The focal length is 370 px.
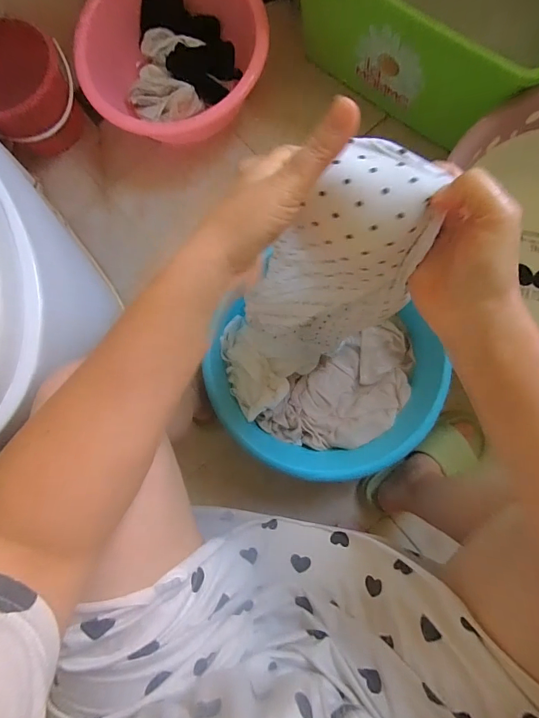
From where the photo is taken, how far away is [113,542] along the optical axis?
0.283m

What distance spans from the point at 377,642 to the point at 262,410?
14.39 inches

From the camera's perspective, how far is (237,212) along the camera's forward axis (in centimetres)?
21.3

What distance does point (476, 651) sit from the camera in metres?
0.299

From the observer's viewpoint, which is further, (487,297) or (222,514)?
(222,514)

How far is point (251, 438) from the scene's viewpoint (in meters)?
0.623

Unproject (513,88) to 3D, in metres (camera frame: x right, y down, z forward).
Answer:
(0.386, -0.428, 0.586)

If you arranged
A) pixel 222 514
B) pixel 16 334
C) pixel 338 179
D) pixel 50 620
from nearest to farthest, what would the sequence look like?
pixel 50 620
pixel 338 179
pixel 16 334
pixel 222 514

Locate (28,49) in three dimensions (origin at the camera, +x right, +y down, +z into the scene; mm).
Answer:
(-469, -602, 705)

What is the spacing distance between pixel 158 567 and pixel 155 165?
80.0 centimetres

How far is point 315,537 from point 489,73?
2.462ft

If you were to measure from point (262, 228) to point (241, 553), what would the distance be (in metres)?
0.368

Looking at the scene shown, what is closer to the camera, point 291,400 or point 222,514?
point 222,514

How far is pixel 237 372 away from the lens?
0.670 meters

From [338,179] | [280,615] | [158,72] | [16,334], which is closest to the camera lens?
[338,179]

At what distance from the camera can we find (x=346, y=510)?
762mm

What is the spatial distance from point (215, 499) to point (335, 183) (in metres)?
0.676

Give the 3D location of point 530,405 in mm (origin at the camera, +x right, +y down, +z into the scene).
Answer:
(159, 28, 231)

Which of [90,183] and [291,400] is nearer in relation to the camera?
[291,400]

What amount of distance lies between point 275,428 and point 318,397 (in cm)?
9.8

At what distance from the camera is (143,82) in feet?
2.641

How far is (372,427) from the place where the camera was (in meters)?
0.668

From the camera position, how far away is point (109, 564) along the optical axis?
0.281 m
